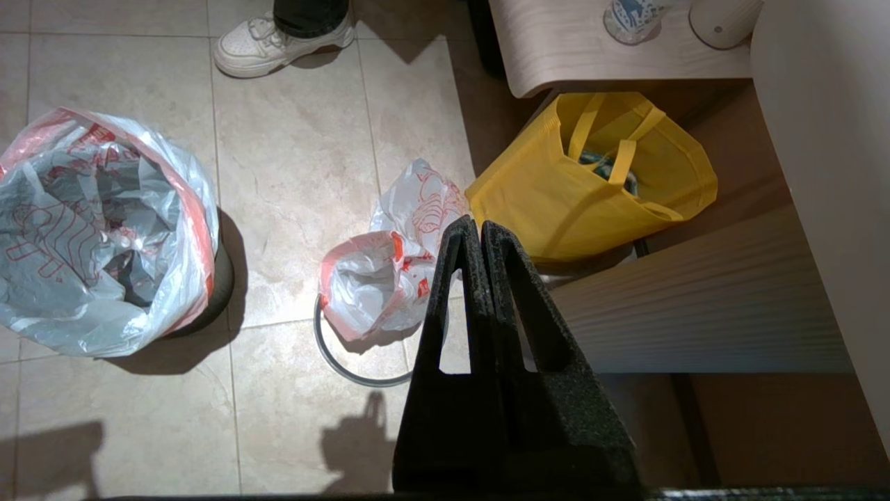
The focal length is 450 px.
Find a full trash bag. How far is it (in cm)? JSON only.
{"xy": [375, 278], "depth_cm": 76.7}
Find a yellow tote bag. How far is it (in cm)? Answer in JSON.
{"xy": [591, 181], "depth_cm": 62.5}
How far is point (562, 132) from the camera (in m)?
0.761
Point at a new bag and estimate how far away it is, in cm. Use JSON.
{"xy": [90, 229], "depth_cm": 64.2}
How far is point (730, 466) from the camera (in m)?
0.869
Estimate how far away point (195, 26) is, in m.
0.899
